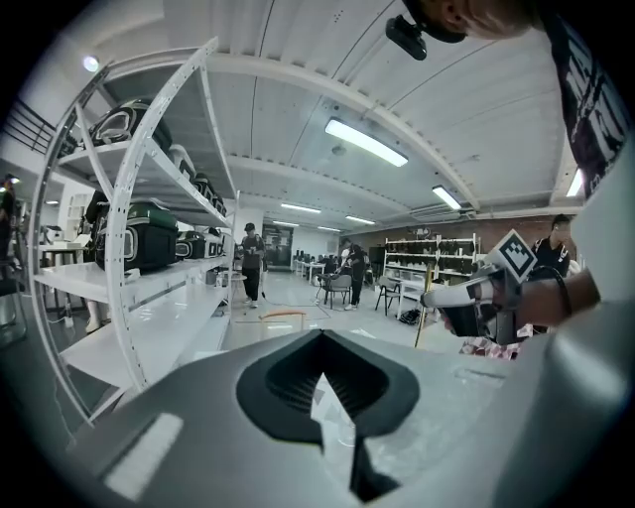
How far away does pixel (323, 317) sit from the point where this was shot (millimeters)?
It's 2586 mm away.
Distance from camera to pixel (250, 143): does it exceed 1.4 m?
yes
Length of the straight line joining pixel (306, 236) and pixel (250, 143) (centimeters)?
Roughly 322.0 cm in a straight line.
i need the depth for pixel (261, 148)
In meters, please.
Looks like 2.183 m.
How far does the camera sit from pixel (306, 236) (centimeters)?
490.8 cm.
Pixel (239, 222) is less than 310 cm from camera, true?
no
